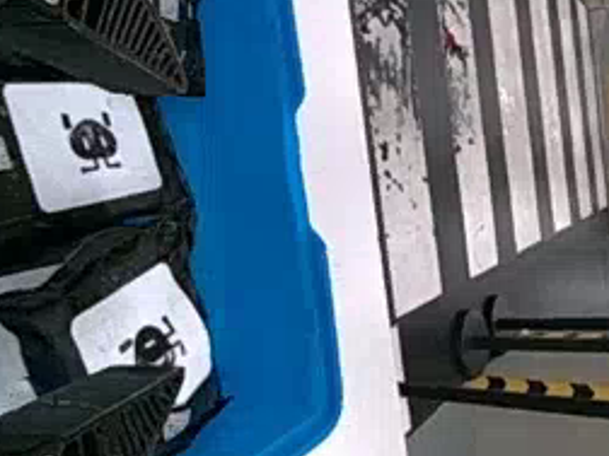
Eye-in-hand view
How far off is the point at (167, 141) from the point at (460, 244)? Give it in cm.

228.2

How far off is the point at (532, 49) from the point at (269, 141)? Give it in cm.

389.9

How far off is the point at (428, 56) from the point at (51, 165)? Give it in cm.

228.8

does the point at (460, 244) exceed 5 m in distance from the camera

no

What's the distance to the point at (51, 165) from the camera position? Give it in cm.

24.6

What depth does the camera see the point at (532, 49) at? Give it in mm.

3610

